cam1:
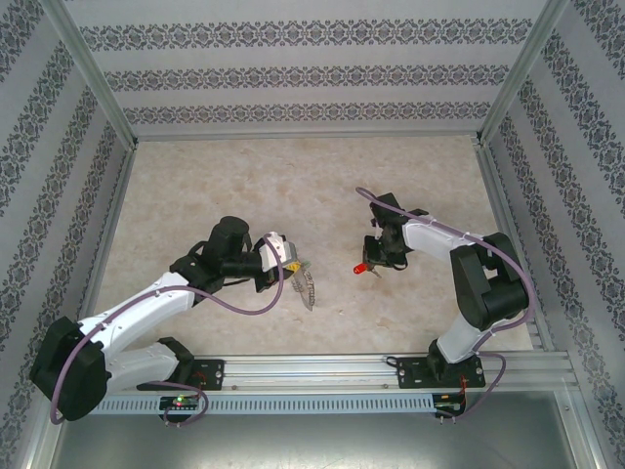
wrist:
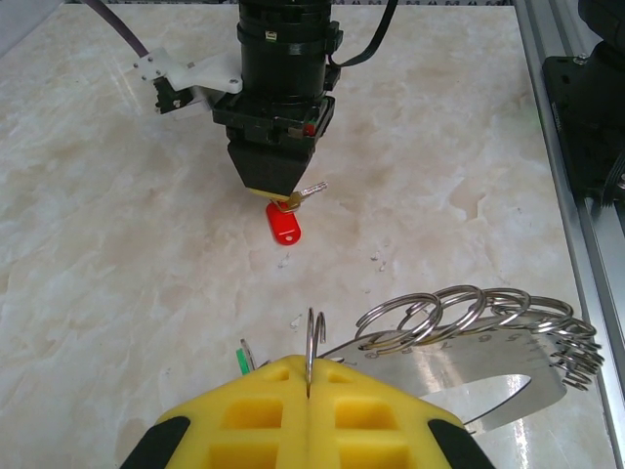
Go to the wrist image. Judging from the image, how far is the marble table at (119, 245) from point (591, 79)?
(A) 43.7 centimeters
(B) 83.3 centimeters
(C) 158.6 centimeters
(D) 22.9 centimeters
A
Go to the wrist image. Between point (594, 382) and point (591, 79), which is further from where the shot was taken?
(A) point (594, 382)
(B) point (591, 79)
B
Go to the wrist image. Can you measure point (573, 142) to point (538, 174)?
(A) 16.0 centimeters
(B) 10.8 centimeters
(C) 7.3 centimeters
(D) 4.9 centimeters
D
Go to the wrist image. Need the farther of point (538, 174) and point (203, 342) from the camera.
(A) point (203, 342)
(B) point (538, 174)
B
